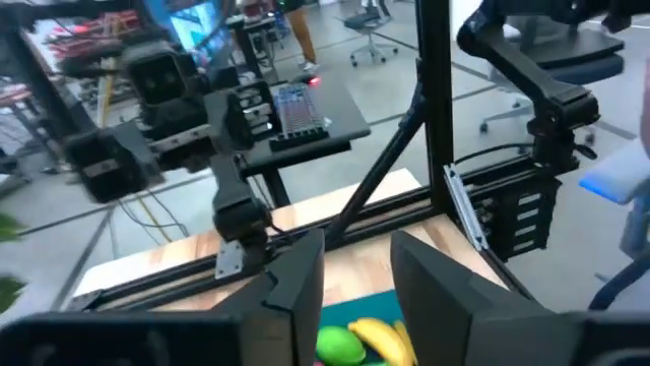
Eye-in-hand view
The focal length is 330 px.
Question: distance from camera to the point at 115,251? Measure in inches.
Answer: 92.2 inches.

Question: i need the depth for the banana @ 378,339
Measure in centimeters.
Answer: 43.3 centimeters.

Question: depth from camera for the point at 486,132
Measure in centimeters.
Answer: 238.4 centimeters.

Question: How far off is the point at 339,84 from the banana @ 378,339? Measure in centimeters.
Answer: 92.9 centimeters.

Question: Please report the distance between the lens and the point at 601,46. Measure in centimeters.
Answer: 136.3 centimeters.

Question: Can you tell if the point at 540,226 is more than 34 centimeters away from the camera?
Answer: Yes.

